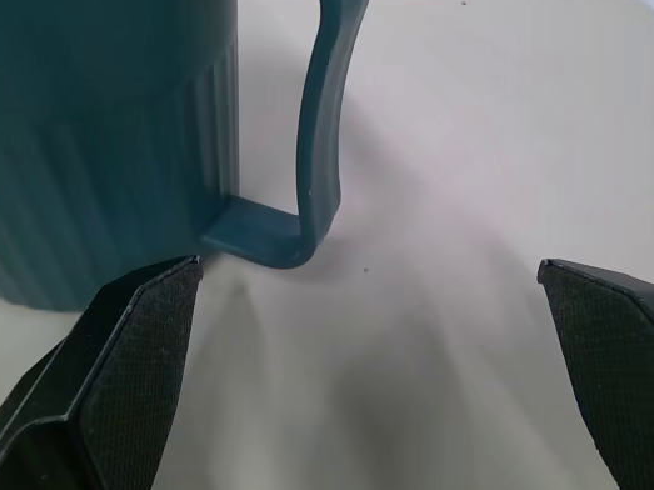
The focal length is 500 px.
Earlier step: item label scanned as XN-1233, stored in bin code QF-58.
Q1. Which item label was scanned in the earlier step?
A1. The scanned item label was XN-1233.

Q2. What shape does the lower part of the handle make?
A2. It bends in a rounded corner, a bit like the letter J or L, to meet the body.

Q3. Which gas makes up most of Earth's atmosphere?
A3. Nitrogen

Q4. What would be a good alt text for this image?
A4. Close-up of open black gripper jaws near a teal container with a handle on a white surface.

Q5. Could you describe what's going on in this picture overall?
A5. A teal, ribbed container with a handle, much like a mug or pitcher, stands on a pale surface. Two dark, textured gripper jaws reach in from the lower left and the right edge, with soft shadows falling between them. The gripper isn't holding anything yet.

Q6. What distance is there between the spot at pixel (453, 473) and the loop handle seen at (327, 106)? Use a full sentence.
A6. The distance separating the spot at pixel (453, 473) and the loop handle seen at (327, 106) is roughly 7.8 cm.

